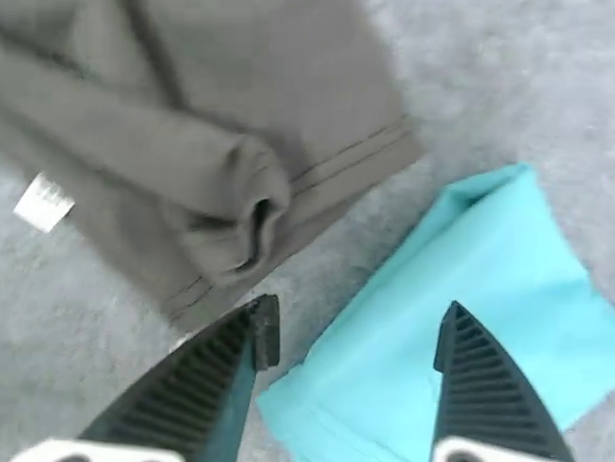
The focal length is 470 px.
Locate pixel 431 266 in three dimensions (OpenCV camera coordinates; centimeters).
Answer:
(5.7, 1.6, 21.4)

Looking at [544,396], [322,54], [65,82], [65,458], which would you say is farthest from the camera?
[544,396]

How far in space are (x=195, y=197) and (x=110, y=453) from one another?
0.428 ft

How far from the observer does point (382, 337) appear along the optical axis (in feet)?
0.692

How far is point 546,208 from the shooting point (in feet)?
0.718

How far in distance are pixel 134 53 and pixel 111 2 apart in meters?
0.018

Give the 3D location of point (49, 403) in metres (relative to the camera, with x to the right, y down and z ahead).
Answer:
(-0.110, 0.074, 0.202)

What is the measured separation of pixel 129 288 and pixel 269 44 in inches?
4.56

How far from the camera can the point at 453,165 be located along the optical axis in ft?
0.738

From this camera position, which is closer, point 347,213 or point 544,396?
point 347,213

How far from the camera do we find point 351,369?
209mm

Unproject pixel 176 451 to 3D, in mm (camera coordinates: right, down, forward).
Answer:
(-21, 36, 78)

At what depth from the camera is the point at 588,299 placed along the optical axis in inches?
9.84

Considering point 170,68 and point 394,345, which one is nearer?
point 170,68

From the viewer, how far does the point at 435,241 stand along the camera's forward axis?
217 mm

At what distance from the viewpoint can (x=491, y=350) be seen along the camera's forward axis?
0.342 ft

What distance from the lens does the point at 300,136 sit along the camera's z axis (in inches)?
7.88

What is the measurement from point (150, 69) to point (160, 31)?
0.014m

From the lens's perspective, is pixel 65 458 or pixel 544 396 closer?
pixel 65 458

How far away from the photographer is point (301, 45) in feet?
0.621

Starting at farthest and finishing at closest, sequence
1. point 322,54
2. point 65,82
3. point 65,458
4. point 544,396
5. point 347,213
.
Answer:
point 544,396 → point 347,213 → point 322,54 → point 65,82 → point 65,458

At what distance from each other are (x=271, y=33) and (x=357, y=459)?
0.635ft

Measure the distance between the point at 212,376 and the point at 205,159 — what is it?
4.34 inches
